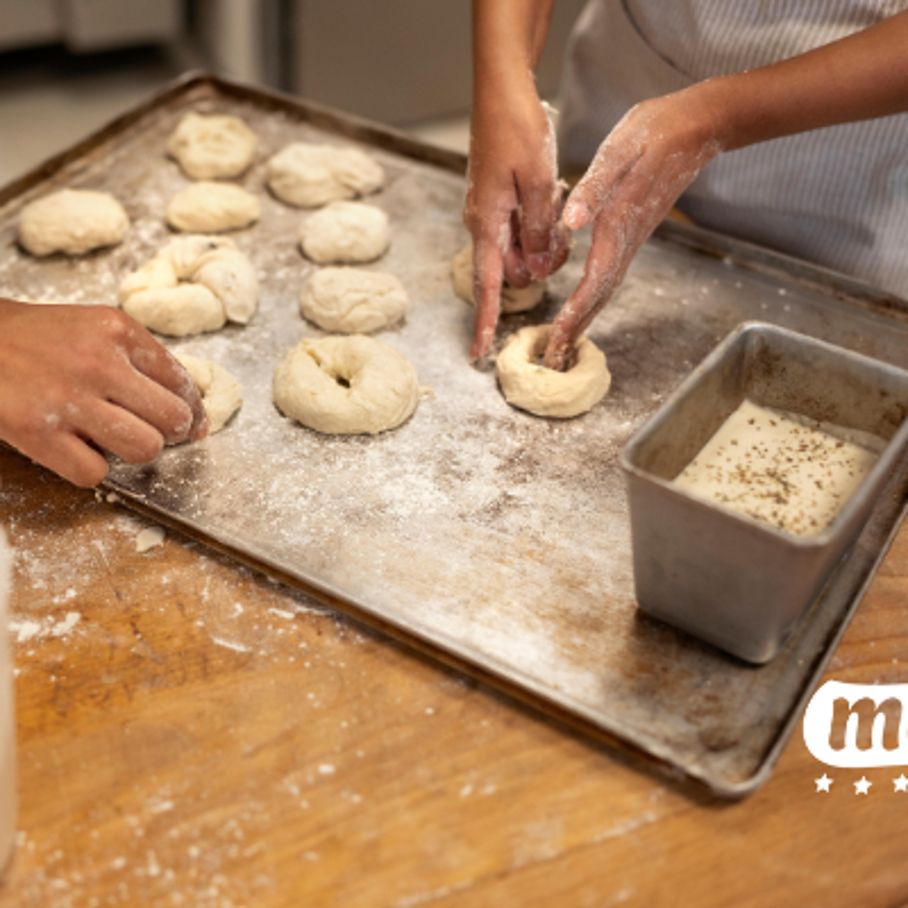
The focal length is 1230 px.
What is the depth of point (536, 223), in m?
0.86
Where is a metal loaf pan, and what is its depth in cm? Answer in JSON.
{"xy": [732, 545], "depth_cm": 60.3}
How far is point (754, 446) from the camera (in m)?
0.70
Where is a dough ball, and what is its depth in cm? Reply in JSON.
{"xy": [346, 387], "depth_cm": 84.9}
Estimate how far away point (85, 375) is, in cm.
71.9
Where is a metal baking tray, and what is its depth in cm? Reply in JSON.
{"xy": [480, 466], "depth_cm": 78.2}
